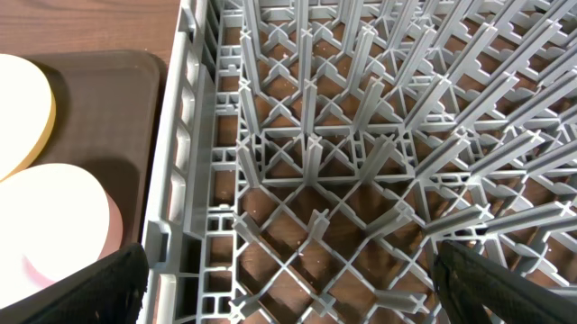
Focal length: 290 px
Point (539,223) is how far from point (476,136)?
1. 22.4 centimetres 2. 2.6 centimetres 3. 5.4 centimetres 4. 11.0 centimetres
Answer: 4
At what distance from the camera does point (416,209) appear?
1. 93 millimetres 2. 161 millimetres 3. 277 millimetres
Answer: 3
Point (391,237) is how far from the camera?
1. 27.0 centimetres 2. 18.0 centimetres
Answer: 1
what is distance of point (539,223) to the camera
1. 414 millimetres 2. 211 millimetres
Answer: 2
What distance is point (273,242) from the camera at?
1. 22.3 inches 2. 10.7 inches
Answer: 2
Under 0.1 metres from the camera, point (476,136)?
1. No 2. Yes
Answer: 1
